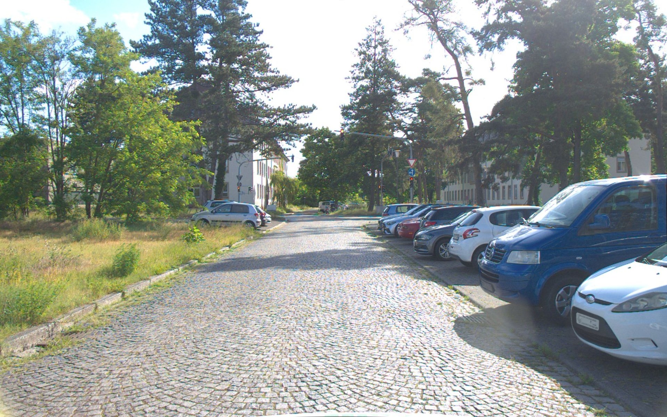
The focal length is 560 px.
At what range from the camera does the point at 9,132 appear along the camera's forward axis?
1097 inches

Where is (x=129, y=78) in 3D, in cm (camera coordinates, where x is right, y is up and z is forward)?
(-1018, 588, 2725)

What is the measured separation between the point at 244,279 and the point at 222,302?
8.45 feet

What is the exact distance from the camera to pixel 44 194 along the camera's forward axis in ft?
86.9

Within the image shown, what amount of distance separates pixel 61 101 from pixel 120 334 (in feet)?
85.6

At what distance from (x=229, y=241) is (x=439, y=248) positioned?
841 centimetres

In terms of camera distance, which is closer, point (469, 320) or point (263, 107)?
point (469, 320)

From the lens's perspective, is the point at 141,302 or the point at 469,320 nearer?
the point at 469,320

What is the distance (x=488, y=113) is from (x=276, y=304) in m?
29.3

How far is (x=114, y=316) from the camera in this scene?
27.3ft

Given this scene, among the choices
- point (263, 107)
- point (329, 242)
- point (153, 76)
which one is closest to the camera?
point (329, 242)

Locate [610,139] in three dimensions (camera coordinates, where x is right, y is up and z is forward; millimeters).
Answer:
(19645, 4541, 40603)

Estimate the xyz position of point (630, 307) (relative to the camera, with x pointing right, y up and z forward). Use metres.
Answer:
(2.78, -0.93, 5.36)

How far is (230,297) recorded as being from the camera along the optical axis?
9.11m

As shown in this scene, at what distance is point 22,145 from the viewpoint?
86.3ft

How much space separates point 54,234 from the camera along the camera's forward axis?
2339cm

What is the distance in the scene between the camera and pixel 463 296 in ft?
32.9

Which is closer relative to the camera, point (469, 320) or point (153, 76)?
point (469, 320)

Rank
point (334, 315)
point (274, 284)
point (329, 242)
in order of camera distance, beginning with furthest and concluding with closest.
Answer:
point (329, 242)
point (274, 284)
point (334, 315)

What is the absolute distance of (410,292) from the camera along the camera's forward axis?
32.7 feet

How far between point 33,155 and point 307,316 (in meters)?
28.5

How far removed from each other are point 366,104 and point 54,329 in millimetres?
70851

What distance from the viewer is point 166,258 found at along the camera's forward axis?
13942 mm
